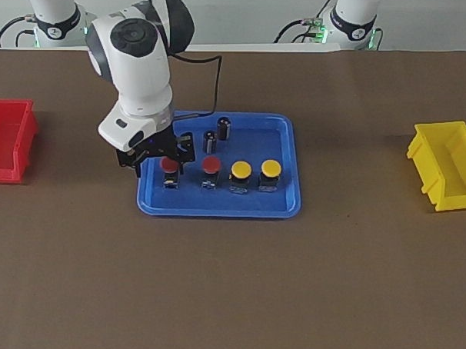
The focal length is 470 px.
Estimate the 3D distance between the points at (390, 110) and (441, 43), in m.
1.21
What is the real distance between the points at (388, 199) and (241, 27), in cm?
120.4
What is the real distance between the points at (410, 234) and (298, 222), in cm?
22.2
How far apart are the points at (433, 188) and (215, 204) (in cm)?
45.3
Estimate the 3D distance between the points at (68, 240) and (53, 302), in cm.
12.0
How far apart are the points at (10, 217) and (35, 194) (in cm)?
6.7
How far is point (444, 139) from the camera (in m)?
1.05
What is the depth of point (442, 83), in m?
1.19
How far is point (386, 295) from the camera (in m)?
0.88
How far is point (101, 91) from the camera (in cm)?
116.3
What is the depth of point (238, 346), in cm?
82.4
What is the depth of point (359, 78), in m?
1.19
